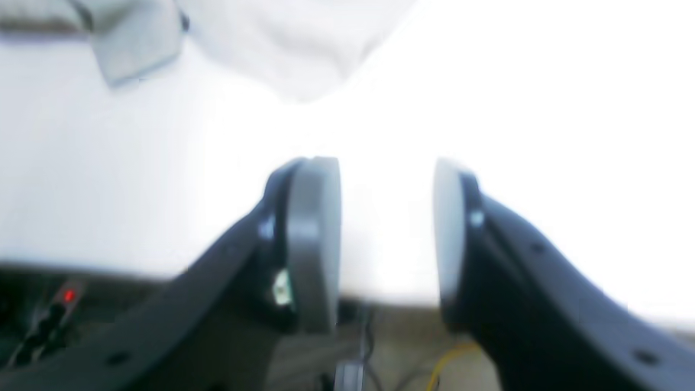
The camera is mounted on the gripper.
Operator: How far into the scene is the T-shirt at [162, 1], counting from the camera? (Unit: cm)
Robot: 25.9 cm
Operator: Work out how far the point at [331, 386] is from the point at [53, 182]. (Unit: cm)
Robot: 74.6 cm
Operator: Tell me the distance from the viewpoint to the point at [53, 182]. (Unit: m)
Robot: 0.274 m
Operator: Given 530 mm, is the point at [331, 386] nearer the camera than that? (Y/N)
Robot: N
